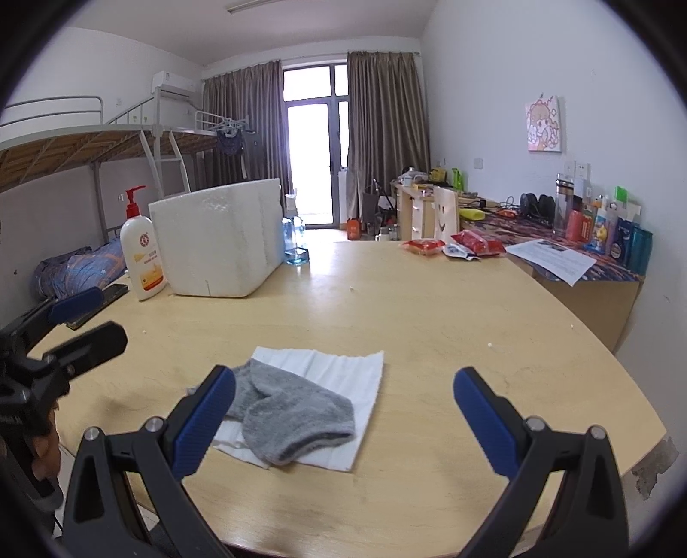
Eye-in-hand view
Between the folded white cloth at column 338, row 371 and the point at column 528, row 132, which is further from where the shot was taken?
Looks like the point at column 528, row 132.
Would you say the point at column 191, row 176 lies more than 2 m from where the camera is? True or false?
True
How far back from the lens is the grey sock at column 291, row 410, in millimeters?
Roughly 168 mm from the viewpoint.
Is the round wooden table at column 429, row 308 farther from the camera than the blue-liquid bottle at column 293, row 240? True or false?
False
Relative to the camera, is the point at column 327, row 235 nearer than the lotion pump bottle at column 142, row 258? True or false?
False
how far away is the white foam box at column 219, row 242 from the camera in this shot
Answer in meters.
About 0.328 m.
